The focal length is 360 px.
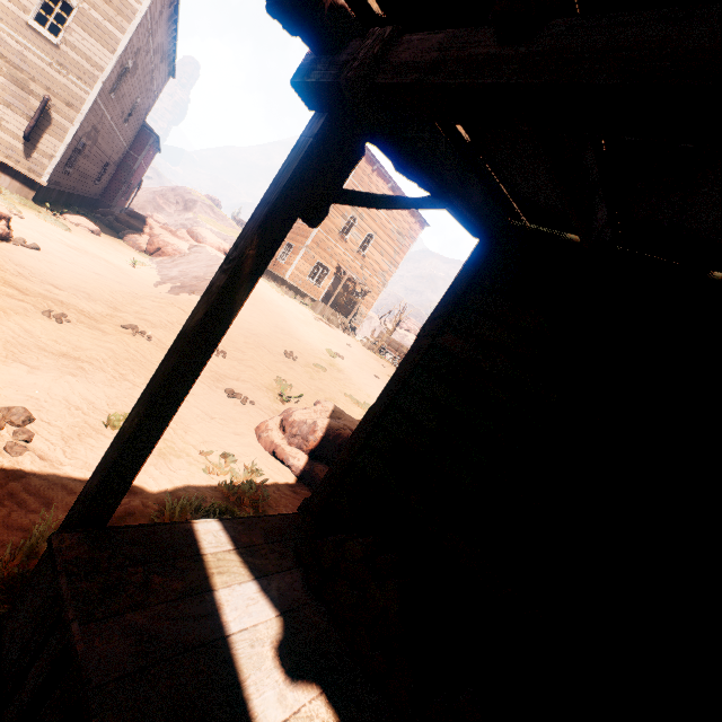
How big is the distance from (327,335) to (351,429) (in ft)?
39.4

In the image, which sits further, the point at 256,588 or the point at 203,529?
the point at 203,529

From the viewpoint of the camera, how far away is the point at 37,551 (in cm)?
239

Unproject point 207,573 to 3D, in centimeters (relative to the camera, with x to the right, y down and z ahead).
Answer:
(-88, 122, 207)

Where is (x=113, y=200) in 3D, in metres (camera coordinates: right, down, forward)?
(-18.52, -12.02, 27.00)

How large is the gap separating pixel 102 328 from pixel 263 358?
4.63 m

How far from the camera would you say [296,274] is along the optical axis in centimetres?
2489

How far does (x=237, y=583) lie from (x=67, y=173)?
21.3m

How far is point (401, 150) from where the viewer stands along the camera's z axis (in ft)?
7.07

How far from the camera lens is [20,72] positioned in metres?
13.3

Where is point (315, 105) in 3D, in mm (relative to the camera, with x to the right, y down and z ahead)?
(-215, -1201, 1697)

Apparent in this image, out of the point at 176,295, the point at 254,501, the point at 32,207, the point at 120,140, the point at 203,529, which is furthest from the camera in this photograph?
the point at 120,140

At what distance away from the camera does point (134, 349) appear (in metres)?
7.32

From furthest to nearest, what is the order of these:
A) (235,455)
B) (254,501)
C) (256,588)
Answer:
(235,455)
(254,501)
(256,588)

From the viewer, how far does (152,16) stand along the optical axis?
15367mm

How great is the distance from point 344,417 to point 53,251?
949 cm

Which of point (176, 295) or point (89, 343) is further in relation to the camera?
point (176, 295)

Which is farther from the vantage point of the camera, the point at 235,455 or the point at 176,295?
the point at 176,295

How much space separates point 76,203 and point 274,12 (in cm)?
2746

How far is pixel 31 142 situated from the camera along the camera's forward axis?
14.0 metres

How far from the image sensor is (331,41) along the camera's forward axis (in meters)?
1.46

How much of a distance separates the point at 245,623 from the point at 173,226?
58482 millimetres

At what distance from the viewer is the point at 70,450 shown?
12.1ft
